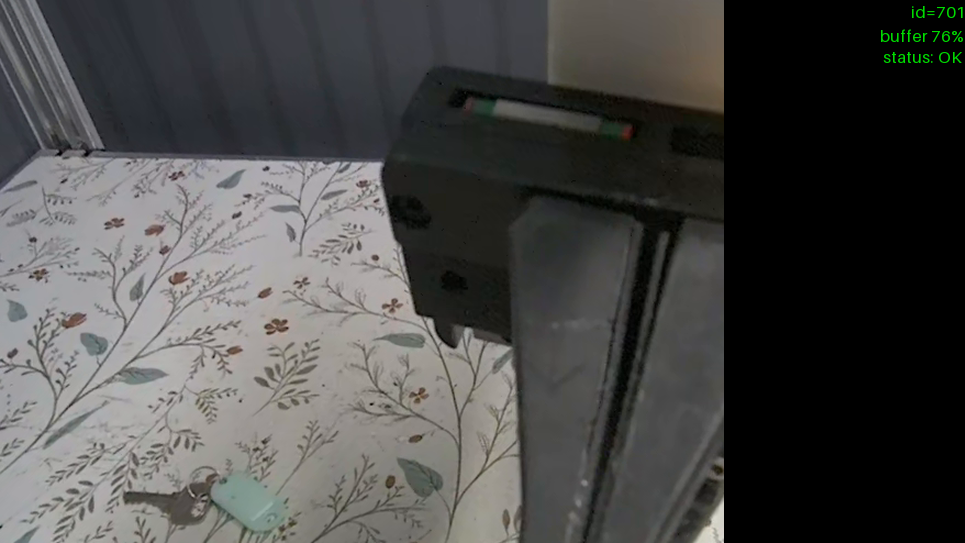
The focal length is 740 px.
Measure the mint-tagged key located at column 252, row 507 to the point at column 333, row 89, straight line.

about 43.8 cm

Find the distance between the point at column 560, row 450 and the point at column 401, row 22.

about 62.5 cm

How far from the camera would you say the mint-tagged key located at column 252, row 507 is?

about 40.5 cm

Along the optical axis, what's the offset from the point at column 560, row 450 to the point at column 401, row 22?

about 58.5 cm

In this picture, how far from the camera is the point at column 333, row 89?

about 74.6 cm

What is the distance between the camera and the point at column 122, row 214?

about 68.3 cm

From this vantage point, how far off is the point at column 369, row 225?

about 60.4 cm

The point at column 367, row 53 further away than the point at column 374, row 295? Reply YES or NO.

YES

